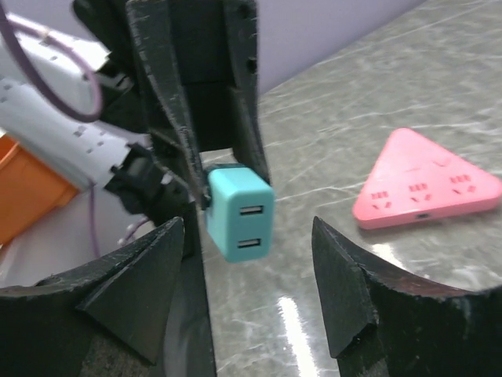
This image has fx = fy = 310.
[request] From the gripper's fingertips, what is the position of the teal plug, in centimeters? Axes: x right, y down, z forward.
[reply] [-0.3, -0.5, -0.1]
